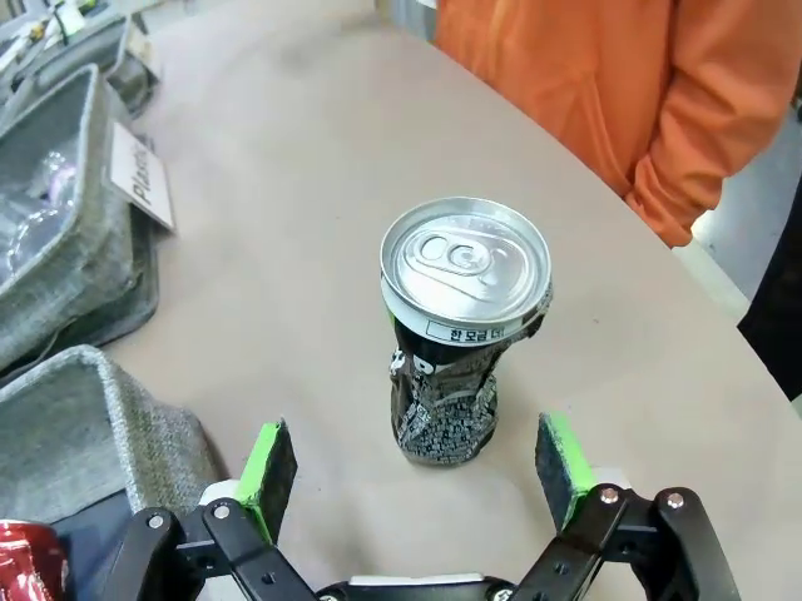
Prompt: I'm about to grab the dented can seen at (466, 262). How wide is it?
Response: Approx. 4.5 cm

Prompt: how far is the Can basket seen at (84, 432) from the dented can seen at (466, 262) in real life
Response: Approx. 24.7 cm

Prompt: Order the dented can seen at (466, 262) and the Can basket seen at (84, 432) by distance to the camera: which is closest?
Response: The dented can

